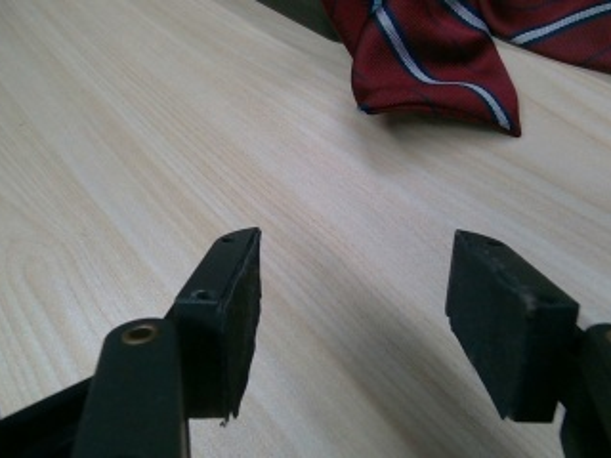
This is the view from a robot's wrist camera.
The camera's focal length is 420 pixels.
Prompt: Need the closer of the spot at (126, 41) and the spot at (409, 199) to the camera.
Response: spot at (409, 199)

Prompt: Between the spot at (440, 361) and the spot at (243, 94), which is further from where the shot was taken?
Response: spot at (243, 94)

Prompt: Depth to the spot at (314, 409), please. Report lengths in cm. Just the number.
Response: 12.7

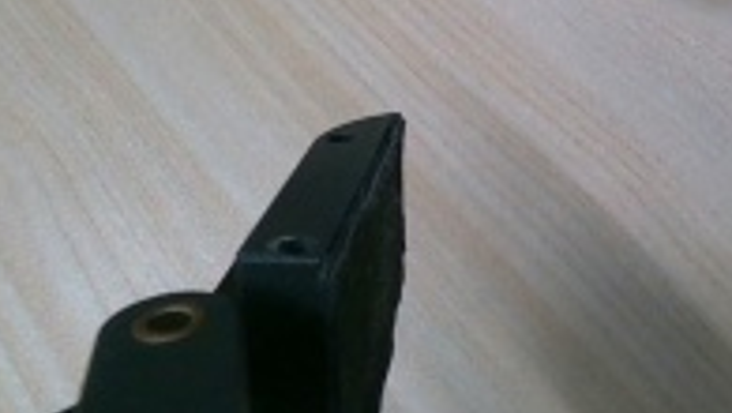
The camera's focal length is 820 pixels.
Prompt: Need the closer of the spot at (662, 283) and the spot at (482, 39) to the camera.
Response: spot at (662, 283)

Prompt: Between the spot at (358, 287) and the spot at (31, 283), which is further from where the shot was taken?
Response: spot at (31, 283)

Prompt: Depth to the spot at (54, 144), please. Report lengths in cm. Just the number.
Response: 17.2

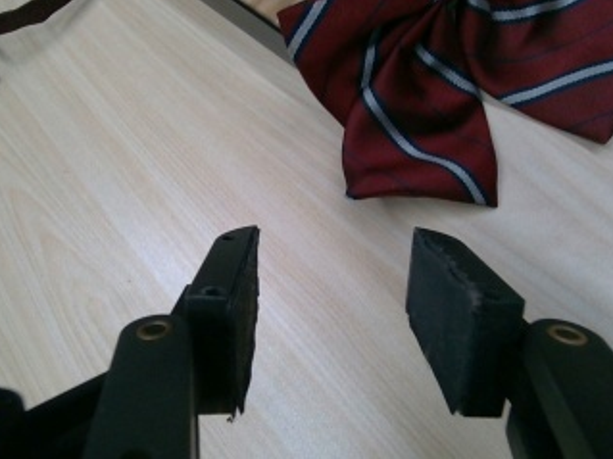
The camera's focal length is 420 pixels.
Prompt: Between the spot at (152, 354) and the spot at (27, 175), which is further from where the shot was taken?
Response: spot at (27, 175)

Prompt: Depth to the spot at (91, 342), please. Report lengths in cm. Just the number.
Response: 20.5

